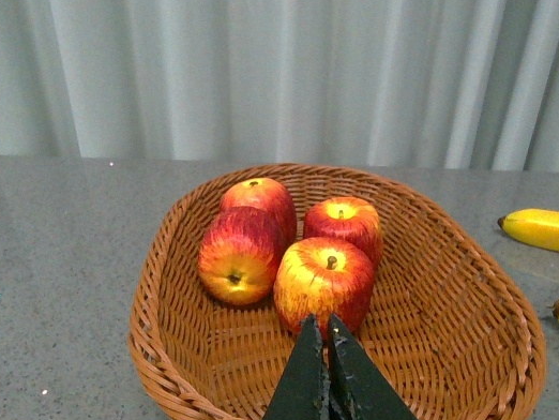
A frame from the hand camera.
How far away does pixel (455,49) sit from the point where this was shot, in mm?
615
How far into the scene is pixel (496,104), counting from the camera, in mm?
647
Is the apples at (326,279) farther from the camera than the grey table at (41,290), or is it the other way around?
grey table
